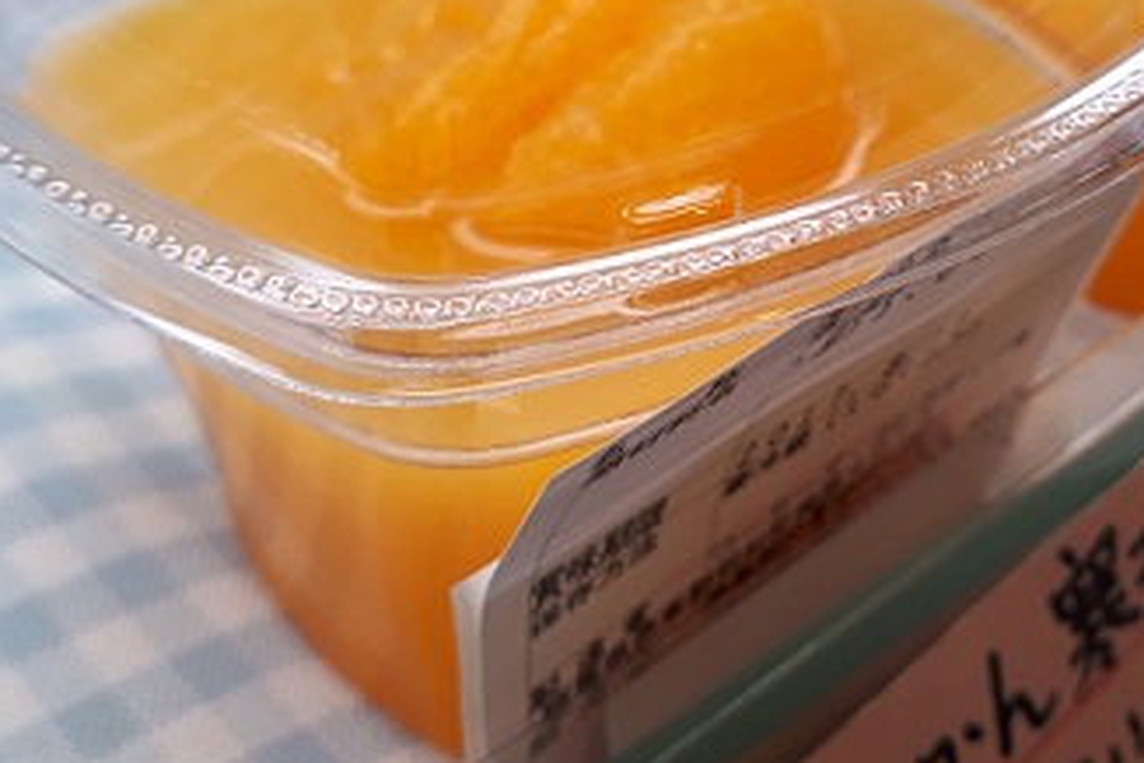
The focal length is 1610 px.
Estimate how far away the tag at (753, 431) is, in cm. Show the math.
Edge pixels: (457, 671), (1139, 178)
Real size ≈ 7.0 cm
Apparent size = √((1139 − 457)² + (671 − 178)²) = 842 px
Distance = focal length × real size / apparent size = 1610 × 7.0 / 842 = 13.4 cm
